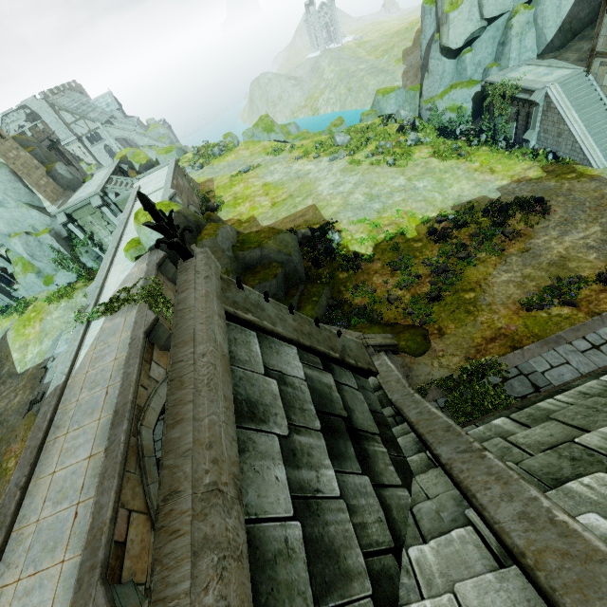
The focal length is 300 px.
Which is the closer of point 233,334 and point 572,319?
point 233,334

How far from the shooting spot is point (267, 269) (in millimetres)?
17531

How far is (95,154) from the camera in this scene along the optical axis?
61.5 metres

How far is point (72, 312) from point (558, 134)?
38.8 meters

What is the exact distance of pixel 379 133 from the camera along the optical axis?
94.5 feet

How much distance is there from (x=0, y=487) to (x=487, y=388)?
2681 cm

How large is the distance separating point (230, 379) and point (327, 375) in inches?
75.1

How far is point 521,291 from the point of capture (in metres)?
14.7

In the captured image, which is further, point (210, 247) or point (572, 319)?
point (210, 247)

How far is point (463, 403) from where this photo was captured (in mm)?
11148

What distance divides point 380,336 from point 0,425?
26.7m

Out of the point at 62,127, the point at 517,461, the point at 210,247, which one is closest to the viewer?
the point at 517,461

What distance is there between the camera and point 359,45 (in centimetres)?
6550

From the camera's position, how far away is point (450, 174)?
2228 cm

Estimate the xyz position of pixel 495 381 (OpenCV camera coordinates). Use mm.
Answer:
(7193, 2931, 11367)

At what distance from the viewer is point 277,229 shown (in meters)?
18.2

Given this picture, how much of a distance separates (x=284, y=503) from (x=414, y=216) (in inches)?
841

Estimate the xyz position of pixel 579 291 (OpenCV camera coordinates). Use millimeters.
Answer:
(12419, -533, 13633)

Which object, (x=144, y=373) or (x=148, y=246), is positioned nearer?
(x=144, y=373)

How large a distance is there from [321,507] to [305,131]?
42958mm

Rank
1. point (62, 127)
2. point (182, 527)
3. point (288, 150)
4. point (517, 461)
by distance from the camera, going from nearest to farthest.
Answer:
1. point (182, 527)
2. point (517, 461)
3. point (288, 150)
4. point (62, 127)

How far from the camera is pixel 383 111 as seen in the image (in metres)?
31.0

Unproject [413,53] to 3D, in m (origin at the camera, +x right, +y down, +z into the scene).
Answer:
(20.10, -45.47, 55.22)
